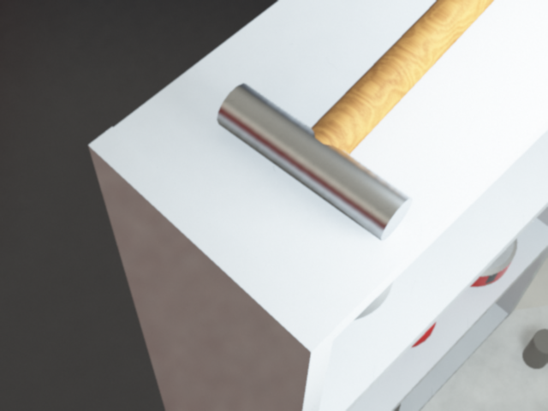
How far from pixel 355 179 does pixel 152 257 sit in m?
0.154

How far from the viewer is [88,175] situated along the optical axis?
2109mm

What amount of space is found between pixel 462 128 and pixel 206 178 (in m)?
0.145

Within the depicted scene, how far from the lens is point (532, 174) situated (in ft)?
2.486

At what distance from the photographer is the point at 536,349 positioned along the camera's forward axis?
1113 mm

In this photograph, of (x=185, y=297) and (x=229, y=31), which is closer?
(x=185, y=297)

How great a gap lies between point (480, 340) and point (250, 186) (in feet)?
2.418

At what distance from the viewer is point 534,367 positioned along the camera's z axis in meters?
1.151

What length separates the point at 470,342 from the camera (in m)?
1.153

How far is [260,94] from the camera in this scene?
49.4cm

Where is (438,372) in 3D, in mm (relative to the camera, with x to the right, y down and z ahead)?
(202, 204, 1133)

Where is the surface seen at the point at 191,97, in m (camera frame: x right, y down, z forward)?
(-0.046, -0.061, 0.520)

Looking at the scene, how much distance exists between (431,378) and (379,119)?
696mm

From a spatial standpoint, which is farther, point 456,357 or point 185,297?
point 456,357

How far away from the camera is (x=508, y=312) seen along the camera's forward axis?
1171 mm

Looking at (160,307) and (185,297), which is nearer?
(185,297)

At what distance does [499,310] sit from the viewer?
117.5 centimetres

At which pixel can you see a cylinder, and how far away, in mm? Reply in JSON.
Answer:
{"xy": [537, 350], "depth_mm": 1113}
